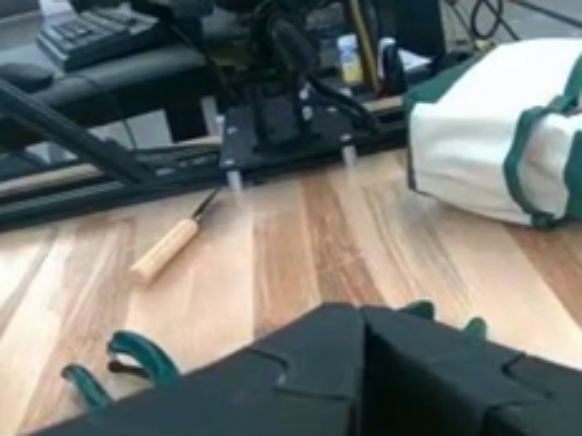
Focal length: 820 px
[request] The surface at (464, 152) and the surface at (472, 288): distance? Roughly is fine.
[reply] ~4 inches.
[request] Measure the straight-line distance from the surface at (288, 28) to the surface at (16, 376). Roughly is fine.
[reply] ~14 inches.
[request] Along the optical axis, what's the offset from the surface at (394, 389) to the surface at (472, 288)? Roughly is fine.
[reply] ~16 inches.
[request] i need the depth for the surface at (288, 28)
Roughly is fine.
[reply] ~27 inches.
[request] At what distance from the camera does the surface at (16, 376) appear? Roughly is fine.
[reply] ~20 inches.
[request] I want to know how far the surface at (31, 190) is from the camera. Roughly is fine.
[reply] ~32 inches.
